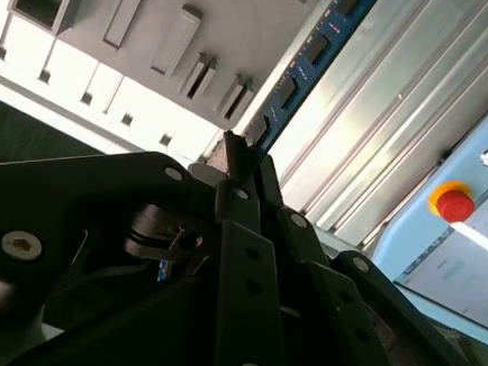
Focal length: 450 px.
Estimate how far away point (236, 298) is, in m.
0.082
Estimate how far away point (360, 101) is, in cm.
39.3
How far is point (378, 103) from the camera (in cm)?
39.3
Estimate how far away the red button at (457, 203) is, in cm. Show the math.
Actual size: about 2.8 cm
Endpoints: (443, 218), (467, 194)
Apparent size = sqrt((467 - 443)^2 + (218 - 194)^2) = 34 px
Distance = focal length * actual size / apparent size = 450 * 2.8 / 34 = 37.1 cm
